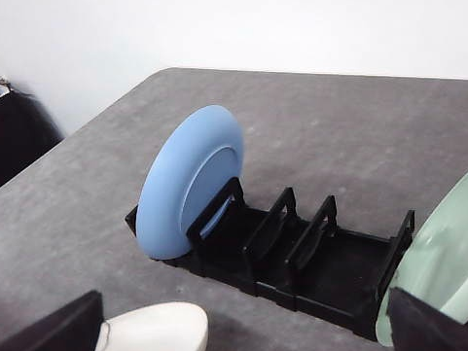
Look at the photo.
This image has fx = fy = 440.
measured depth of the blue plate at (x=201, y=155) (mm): 469
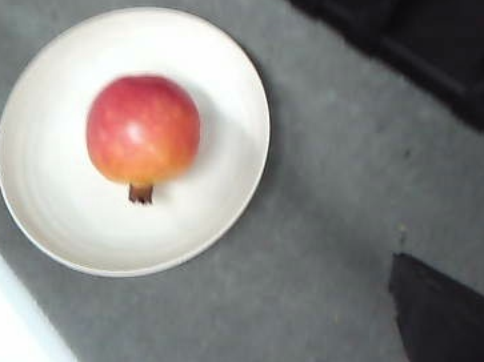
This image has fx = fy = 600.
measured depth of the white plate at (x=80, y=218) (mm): 433
